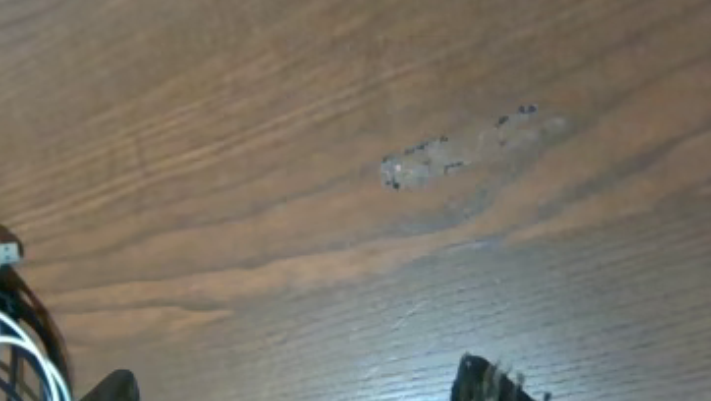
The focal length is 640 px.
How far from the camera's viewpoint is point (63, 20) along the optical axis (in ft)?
1.165

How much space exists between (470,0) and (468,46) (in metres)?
0.019

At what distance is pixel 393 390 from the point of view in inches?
11.98

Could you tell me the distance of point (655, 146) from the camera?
0.265 metres

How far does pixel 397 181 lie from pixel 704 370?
0.142 metres

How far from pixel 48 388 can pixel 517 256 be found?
11.11 inches

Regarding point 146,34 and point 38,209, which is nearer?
point 146,34

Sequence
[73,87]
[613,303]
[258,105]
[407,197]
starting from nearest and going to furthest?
[613,303] → [407,197] → [258,105] → [73,87]

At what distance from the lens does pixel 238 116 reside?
1.057ft

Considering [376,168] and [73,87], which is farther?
[73,87]

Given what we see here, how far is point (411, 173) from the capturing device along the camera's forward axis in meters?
0.296

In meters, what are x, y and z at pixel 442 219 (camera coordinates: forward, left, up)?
(0.292, -0.038, -0.008)

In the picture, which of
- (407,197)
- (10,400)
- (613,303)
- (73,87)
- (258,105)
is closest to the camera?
(613,303)

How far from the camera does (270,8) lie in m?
0.313

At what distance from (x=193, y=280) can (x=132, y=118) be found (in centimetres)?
9.6

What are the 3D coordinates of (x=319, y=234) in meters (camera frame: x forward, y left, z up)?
(0.312, 0.018, -0.017)

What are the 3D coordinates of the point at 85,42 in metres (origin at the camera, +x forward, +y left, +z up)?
(0.351, 0.155, 0.091)

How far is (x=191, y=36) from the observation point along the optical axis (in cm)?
32.9

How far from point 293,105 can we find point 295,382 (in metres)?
0.139

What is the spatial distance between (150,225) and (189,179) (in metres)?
0.037

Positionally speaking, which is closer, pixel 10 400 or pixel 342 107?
pixel 342 107

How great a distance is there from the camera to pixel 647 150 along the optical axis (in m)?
0.266

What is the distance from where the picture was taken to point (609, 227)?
0.891 ft
